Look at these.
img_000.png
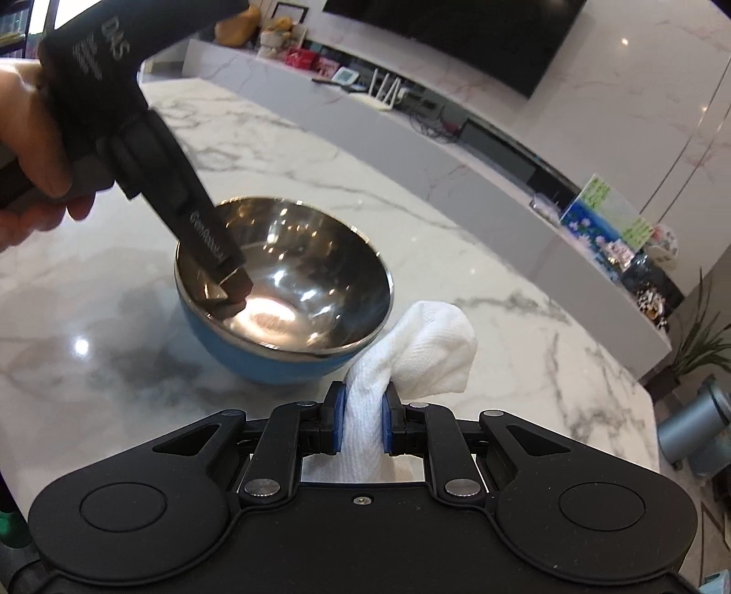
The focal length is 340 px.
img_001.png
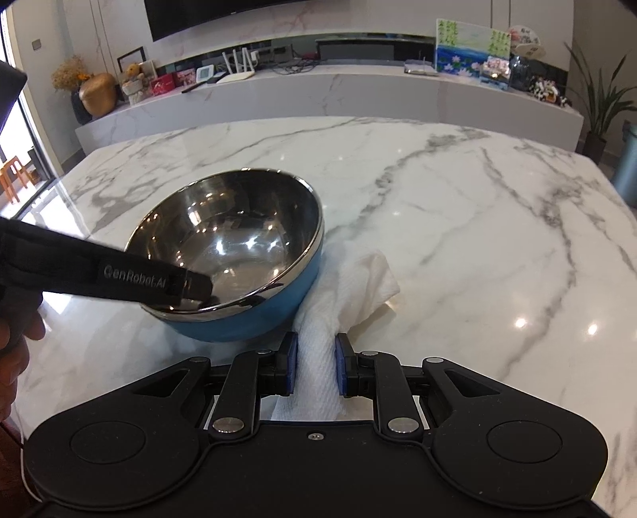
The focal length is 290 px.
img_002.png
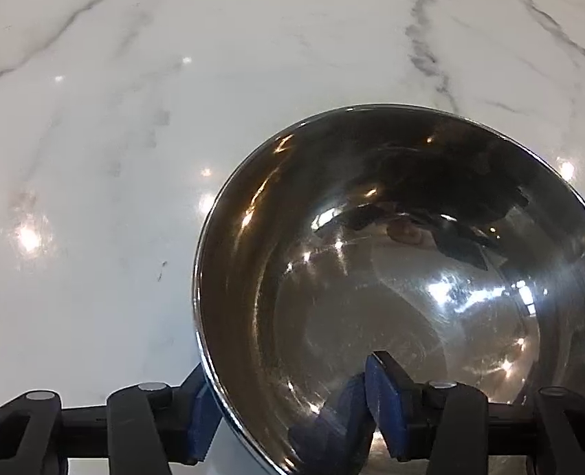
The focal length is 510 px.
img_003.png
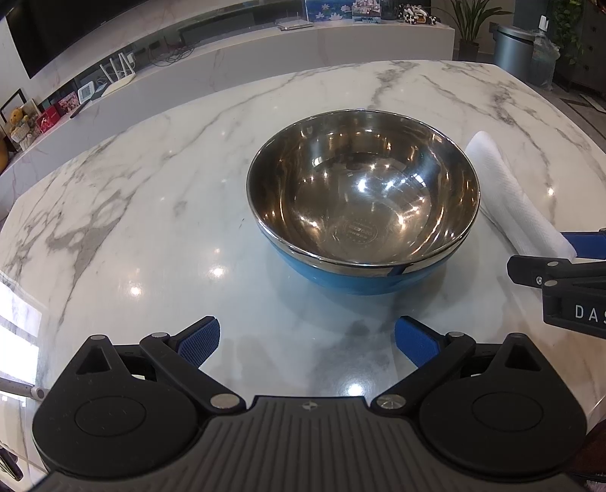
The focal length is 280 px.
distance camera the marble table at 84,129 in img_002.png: Roughly 24cm.
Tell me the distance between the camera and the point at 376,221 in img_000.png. Somewhere near 41cm.
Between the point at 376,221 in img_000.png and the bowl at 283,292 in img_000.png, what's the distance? Roughly 23cm in a straight line.
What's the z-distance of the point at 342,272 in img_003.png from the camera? Estimated at 12cm.
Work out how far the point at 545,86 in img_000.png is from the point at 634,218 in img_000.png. About 71cm, straight-line.
